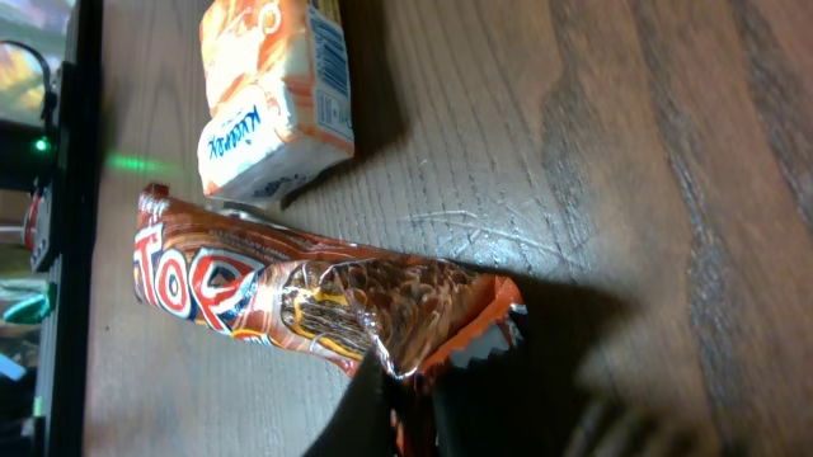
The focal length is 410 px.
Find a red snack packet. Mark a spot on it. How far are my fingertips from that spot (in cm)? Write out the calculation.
Where the fingertips would meet: at (401, 378), depth ≈ 9.5 cm
Red snack packet: at (297, 291), depth ≈ 9.1 cm
Forward = object depth - fingertip depth = 9.1 - 9.5 = -0.4 cm
Right of the fingertips ≈ -2.3 cm
Down from the fingertips ≈ -2.1 cm
Distance = √(forward² + right² + down²) = √((-0.4)² + (-2.3)² + (-2.1)²) = 3.1 cm
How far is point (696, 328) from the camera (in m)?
0.066
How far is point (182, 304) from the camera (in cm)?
10.7
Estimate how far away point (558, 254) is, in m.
0.084
